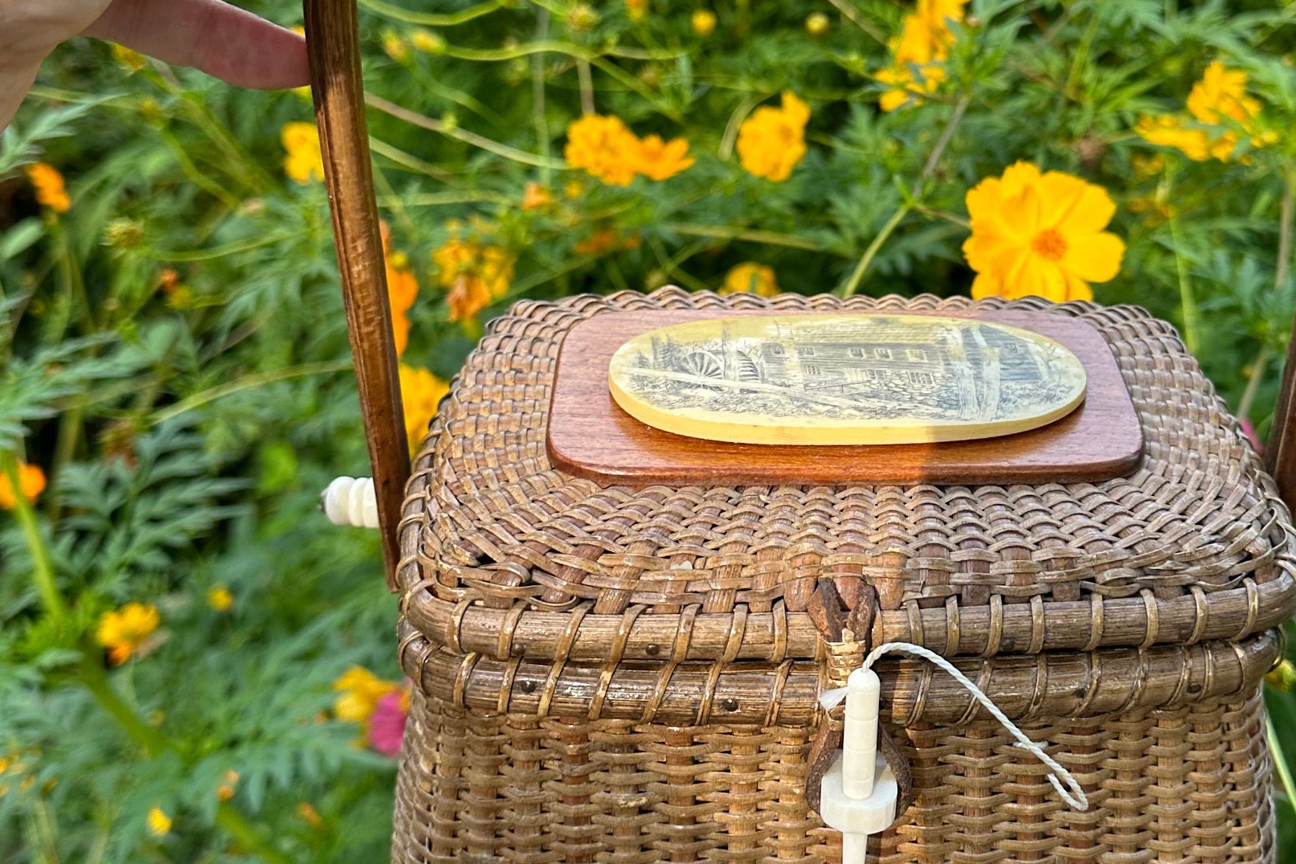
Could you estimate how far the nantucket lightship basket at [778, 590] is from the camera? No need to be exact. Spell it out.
three hundred thirty-five millimetres
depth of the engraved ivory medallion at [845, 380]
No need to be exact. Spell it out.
three hundred seventy-eight millimetres
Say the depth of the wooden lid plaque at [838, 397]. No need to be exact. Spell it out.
three hundred seventy-one millimetres
